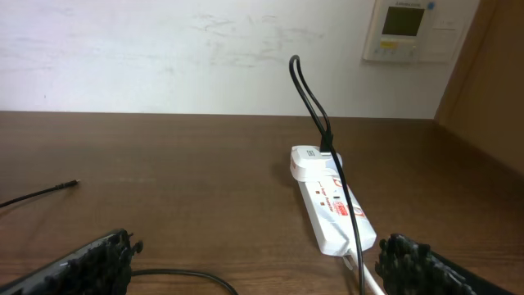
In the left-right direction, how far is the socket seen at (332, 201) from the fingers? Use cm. Right by 9 cm
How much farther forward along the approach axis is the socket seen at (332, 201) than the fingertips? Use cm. Approximately 21 cm
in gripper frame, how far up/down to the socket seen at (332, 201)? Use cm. Down by 13 cm
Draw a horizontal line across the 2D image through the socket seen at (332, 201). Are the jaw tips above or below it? Below
